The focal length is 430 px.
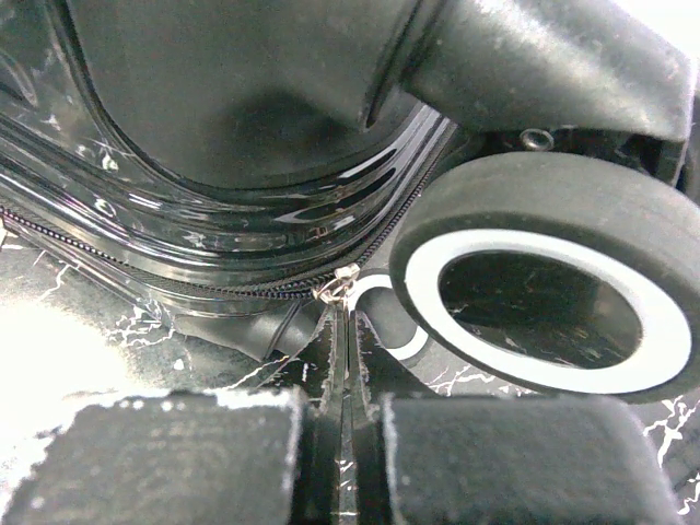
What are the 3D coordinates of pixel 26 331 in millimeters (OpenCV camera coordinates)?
(-165, 33, 213)

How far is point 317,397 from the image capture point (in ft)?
0.260

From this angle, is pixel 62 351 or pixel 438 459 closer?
pixel 438 459

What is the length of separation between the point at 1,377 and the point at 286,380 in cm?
19.6

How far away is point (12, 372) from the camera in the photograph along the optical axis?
0.672ft

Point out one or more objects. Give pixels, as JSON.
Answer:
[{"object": "suitcase wheel", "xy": [536, 295]}]

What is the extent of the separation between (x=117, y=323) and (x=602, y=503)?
243 millimetres

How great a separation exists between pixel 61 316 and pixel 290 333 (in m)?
0.118

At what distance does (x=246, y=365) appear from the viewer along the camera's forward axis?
9.25 inches

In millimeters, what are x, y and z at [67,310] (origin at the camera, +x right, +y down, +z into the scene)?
(-150, 22, 222)

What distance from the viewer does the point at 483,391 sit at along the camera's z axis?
26.6cm

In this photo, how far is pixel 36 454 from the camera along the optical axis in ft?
0.103

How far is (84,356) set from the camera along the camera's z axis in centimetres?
21.6

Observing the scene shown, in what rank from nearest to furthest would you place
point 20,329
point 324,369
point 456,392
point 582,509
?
1. point 582,509
2. point 324,369
3. point 20,329
4. point 456,392

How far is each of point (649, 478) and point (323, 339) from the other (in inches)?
3.48

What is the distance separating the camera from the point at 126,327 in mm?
226

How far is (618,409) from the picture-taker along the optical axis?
3.3 cm

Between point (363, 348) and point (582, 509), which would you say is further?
point (363, 348)
